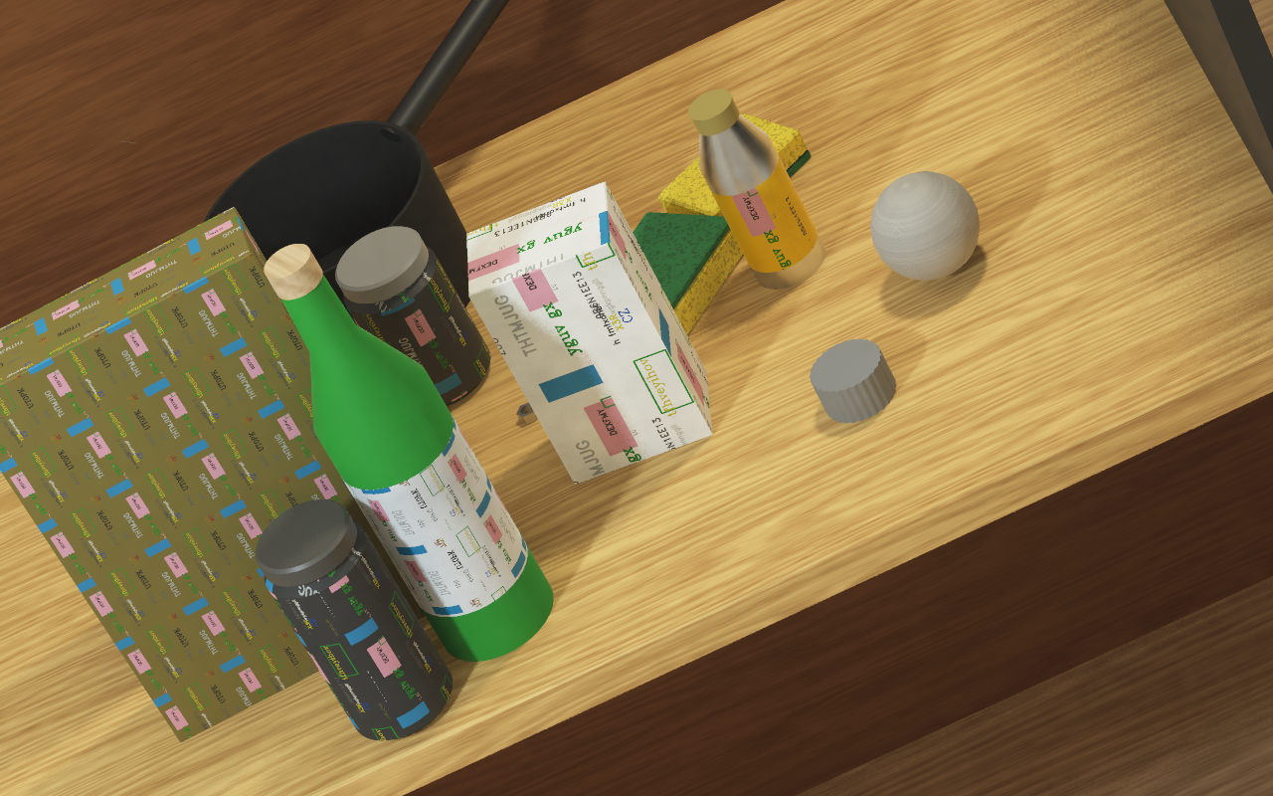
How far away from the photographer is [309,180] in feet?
10.771

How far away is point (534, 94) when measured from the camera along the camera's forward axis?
11.340ft

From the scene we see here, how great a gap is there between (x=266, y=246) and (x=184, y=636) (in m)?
0.429

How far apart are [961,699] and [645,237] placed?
84.4 centimetres

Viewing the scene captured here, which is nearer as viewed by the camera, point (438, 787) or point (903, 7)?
point (903, 7)

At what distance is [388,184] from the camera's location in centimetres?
328.1

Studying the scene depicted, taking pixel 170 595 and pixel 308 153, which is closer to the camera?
pixel 170 595

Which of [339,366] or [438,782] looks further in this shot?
[438,782]

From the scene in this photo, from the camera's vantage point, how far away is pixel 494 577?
2885 mm

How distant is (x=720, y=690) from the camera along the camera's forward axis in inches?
149.64

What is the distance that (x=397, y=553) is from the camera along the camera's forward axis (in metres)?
2.874

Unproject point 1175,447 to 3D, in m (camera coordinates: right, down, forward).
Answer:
(0.424, 0.039, 3.749)

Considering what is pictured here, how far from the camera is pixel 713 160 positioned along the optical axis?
3.022m

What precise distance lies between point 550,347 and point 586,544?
0.126 metres

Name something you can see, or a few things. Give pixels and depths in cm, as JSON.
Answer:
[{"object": "jar", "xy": [353, 620], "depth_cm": 283.1}, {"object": "bottle", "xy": [413, 475], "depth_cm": 282.7}]

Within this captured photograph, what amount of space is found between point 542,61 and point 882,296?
50.3 cm

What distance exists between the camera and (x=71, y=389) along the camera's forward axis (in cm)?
282.2

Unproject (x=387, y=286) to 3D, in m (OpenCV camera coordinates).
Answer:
(-0.161, -0.072, 3.066)
